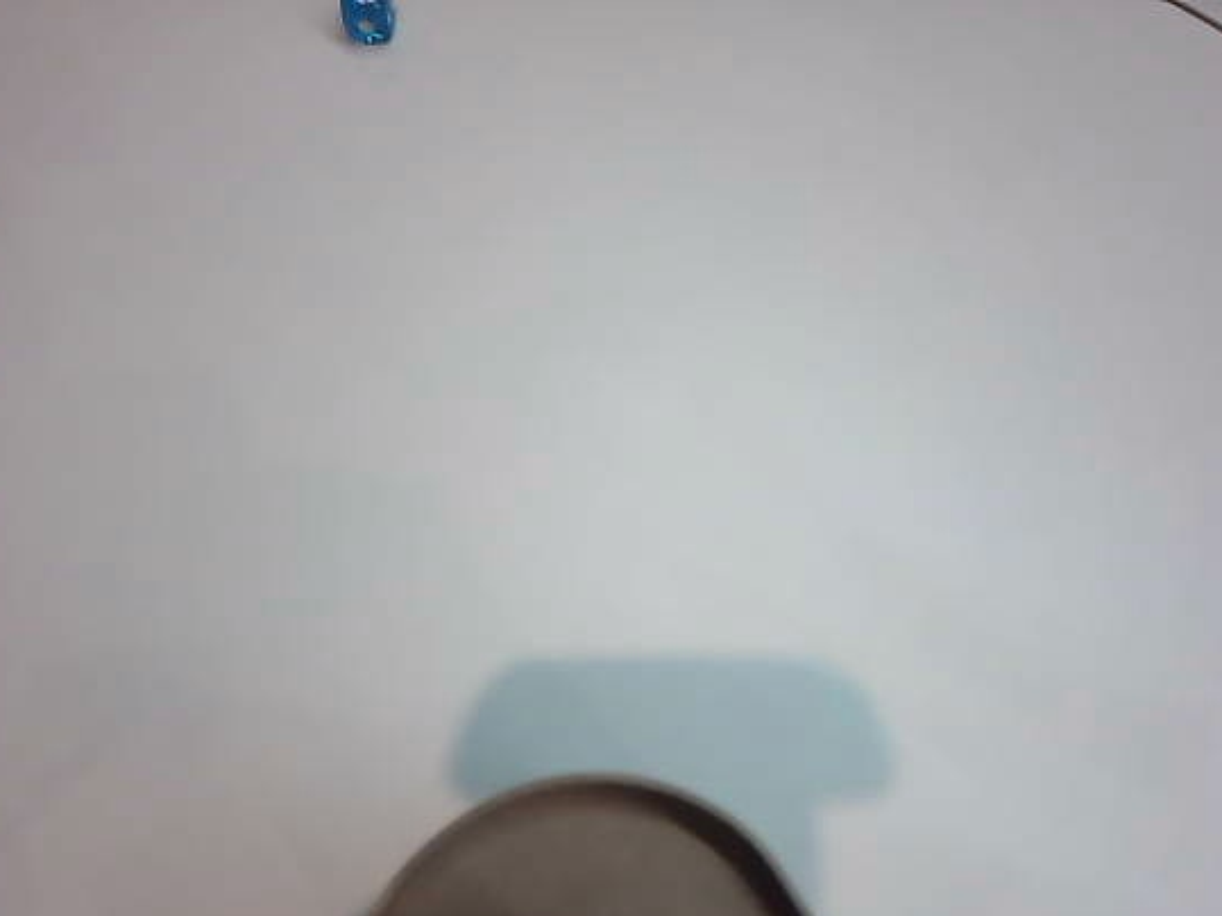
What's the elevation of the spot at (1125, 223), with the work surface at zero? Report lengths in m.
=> 0.000 m
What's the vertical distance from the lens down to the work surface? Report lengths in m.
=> 0.211 m
